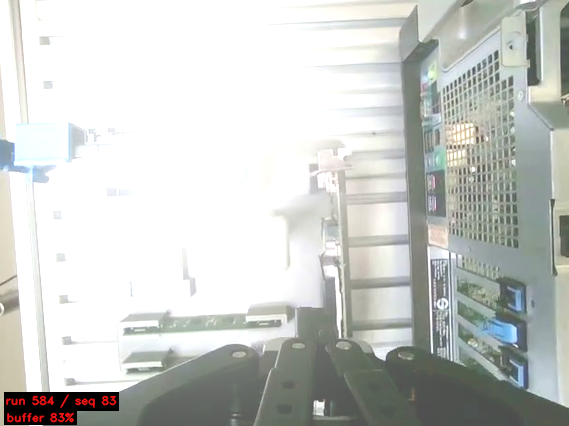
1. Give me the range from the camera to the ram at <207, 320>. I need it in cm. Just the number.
32.3
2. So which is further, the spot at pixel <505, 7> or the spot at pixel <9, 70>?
spot at pixel <9, 70>
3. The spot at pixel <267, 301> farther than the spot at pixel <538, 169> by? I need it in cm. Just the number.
15.7
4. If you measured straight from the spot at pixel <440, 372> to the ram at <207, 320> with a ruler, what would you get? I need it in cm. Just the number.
26.0
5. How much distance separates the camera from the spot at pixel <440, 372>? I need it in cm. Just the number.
9.3
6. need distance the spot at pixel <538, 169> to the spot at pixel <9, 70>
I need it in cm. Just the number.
42.4
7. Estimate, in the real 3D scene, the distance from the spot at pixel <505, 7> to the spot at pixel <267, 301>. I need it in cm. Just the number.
26.9
